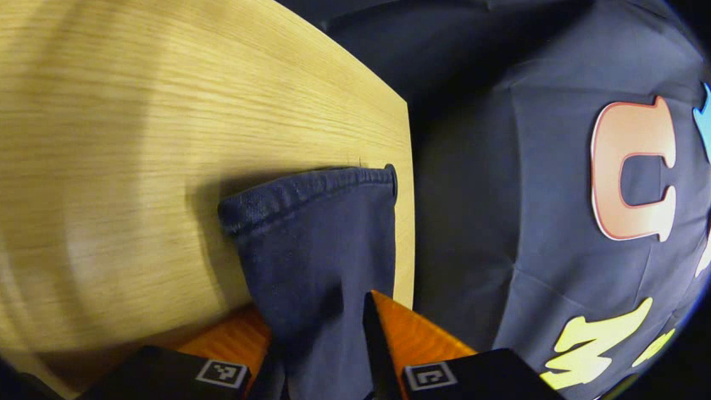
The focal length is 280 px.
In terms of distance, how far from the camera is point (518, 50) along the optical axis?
35.9 centimetres

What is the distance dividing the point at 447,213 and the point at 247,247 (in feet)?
1.39

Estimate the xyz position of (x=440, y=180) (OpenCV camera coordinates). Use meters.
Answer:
(0.154, -0.040, 0.473)

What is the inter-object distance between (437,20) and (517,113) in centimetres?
25.4

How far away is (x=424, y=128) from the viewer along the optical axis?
48.0 centimetres

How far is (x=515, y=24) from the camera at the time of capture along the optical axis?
341 millimetres

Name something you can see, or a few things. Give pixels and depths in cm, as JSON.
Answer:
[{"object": "jeans", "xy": [306, 231], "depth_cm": 14.0}]

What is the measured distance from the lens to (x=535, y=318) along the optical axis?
15.85 inches

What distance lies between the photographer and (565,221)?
37.7cm

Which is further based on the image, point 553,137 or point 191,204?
point 553,137

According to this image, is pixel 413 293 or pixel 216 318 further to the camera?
pixel 413 293

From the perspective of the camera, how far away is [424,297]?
19.93 inches

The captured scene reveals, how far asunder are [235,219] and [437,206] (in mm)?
428

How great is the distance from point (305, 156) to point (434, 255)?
38.9cm

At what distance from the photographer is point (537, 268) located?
1.317ft

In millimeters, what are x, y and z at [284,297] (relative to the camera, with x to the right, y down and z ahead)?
(-34, 55, 122)

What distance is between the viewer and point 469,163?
44.4cm

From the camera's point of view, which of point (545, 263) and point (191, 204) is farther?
point (545, 263)
